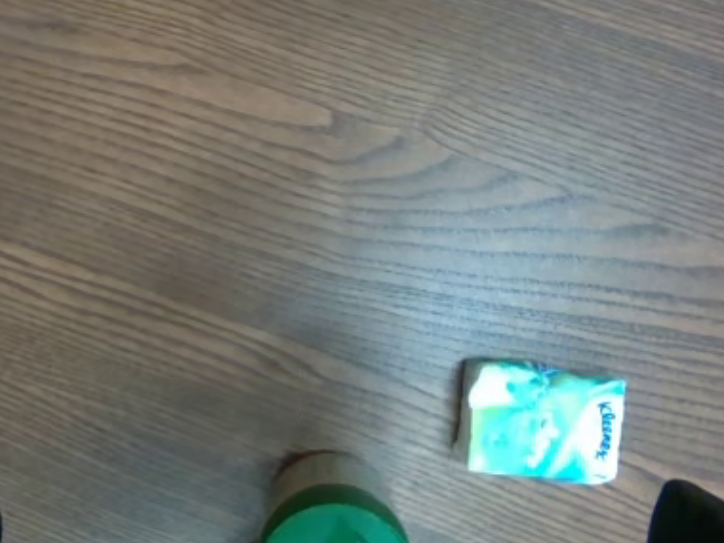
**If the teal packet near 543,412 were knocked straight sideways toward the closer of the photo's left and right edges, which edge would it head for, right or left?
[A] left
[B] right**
B

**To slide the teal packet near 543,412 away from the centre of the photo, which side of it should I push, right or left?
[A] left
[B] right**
A

